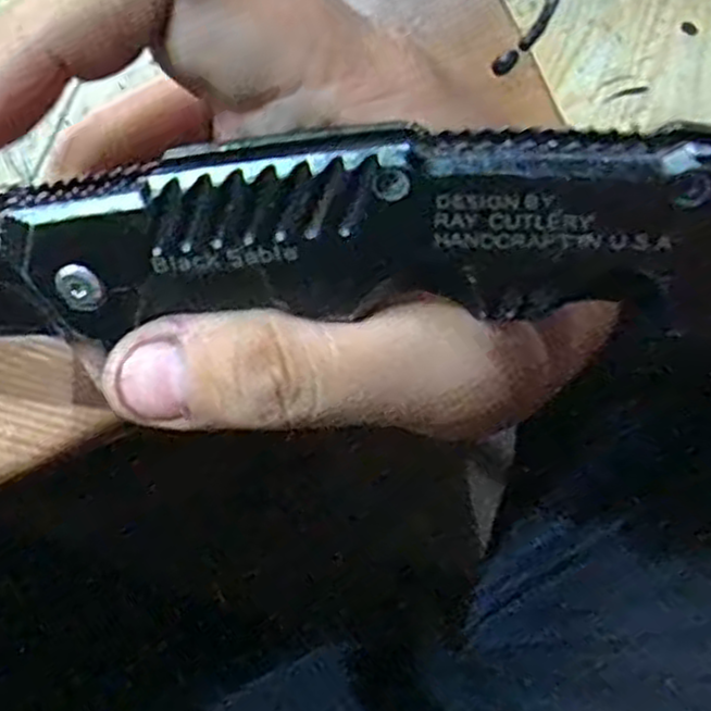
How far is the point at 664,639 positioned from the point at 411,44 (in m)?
0.269

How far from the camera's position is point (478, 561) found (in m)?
0.399

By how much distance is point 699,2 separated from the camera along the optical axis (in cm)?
23.5

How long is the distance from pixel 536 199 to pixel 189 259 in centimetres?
5.0

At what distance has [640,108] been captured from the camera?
0.231m

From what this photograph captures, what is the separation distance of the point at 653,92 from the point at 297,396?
0.159m

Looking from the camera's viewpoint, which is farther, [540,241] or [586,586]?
[586,586]

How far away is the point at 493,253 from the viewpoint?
0.378 feet

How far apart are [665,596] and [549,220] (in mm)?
293

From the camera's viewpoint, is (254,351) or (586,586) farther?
(586,586)

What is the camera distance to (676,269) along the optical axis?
11.3cm

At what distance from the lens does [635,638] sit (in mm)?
376

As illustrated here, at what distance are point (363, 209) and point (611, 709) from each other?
13.08 inches

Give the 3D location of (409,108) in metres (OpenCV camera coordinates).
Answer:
(0.014, -0.064, 0.215)

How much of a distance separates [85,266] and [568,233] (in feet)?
0.231

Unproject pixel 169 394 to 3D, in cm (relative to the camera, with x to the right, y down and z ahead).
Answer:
(-2.8, 0.6, 12.7)

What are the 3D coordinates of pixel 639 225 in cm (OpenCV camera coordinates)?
(3.6, -1.7, 11.0)

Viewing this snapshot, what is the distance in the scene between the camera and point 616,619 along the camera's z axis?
0.378 metres

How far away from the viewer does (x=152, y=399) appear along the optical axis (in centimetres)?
12.8

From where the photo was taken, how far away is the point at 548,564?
388mm
